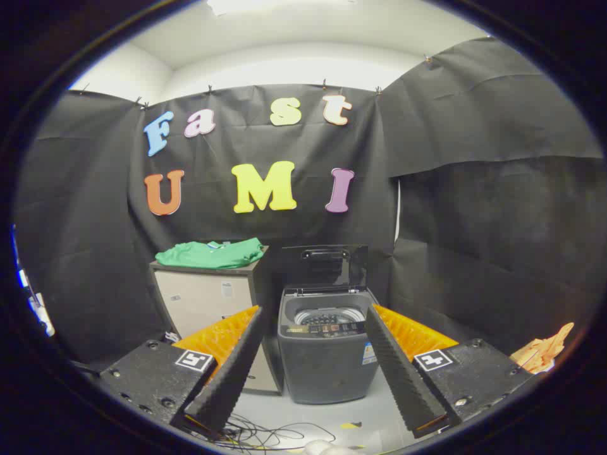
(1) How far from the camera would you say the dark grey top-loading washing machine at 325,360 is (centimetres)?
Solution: 50.5 centimetres.
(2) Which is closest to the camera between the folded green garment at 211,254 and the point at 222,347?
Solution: The point at 222,347.
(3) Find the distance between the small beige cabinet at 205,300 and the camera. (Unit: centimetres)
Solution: 57.5 centimetres.
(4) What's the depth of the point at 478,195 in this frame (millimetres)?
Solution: 574 millimetres.
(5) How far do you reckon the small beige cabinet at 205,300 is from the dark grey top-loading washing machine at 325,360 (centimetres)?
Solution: 44.6 centimetres.
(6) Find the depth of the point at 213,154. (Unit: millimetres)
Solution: 1054 millimetres.
